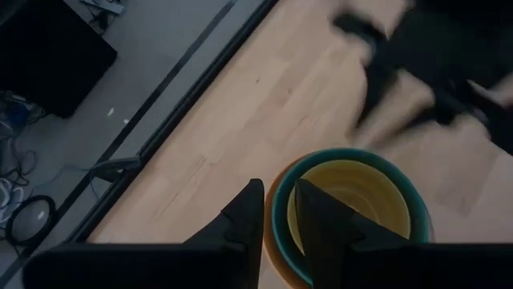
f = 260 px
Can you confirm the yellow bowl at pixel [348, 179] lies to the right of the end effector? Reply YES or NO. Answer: YES
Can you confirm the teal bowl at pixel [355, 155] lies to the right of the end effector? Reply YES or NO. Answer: YES
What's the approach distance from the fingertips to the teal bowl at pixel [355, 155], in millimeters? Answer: That'd be 180 millimeters.
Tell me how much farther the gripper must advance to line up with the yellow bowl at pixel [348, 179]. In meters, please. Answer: 0.183 meters more.
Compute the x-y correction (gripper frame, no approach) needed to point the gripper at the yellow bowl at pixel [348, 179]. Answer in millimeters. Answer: The gripper should go 97 millimeters right and 87 millimeters down.
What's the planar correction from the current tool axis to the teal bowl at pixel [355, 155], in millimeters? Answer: In the gripper's own frame, pointing the fingers straight at the teal bowl at pixel [355, 155] calls for a shift of 100 millimeters right and 55 millimeters down.
